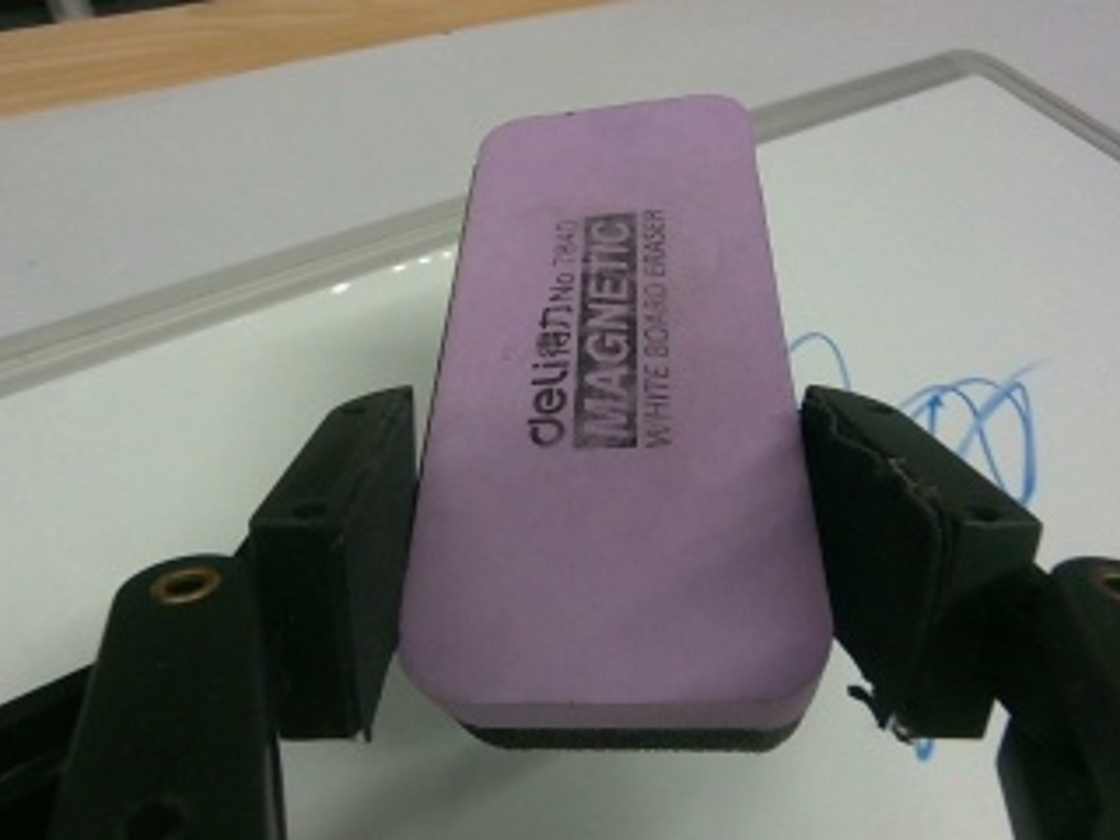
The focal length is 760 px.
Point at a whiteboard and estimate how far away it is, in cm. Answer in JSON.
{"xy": [1027, 292], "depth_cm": 25.1}
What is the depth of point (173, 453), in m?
0.174
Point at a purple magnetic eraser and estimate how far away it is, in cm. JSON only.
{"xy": [614, 607], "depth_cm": 8.5}
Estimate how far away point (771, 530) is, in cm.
8.8
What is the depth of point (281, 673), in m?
0.074
